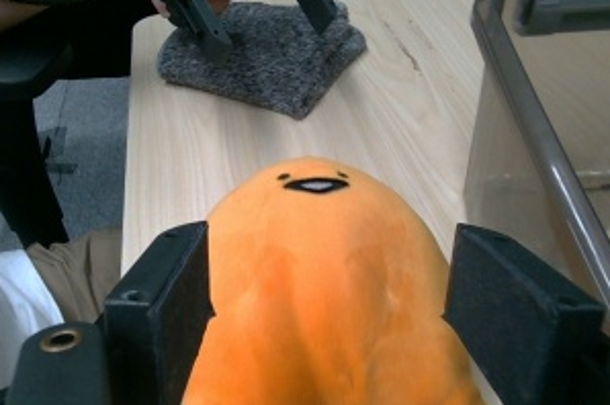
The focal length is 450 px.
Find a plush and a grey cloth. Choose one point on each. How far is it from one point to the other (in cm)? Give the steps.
Plush: at (330, 383), depth ≈ 14.3 cm
Grey cloth: at (285, 64), depth ≈ 37.5 cm
Offset across the image ≈ 18.5 cm
Depth offset = 37.5 - 14.3 = 23.2 cm
Straight-line distance = √(offset across the image² + depth offset²) = √(18.5² + 23.2²) = 29.7 cm
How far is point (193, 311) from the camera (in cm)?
8.9
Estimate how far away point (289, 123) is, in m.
0.37
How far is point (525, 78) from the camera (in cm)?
17.3
